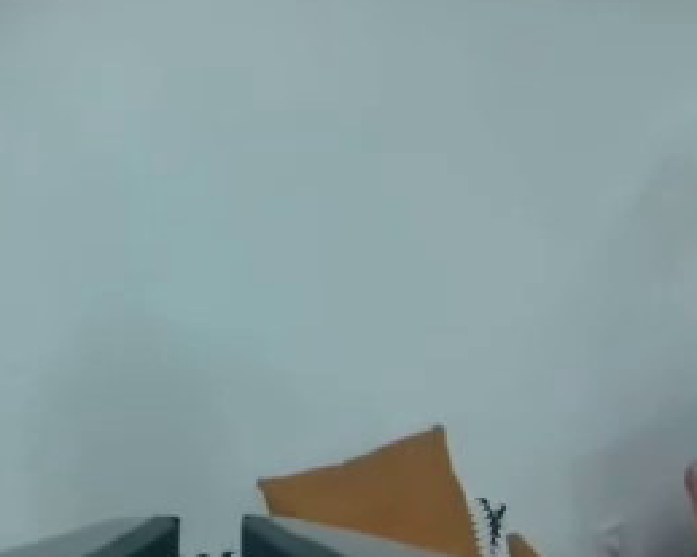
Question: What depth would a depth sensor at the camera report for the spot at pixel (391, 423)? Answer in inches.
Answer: Around 32.5 in.

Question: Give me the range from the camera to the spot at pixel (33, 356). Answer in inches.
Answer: Around 28.9 in.

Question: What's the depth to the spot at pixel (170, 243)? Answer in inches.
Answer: Around 30.9 in.

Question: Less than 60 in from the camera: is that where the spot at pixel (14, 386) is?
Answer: Yes.

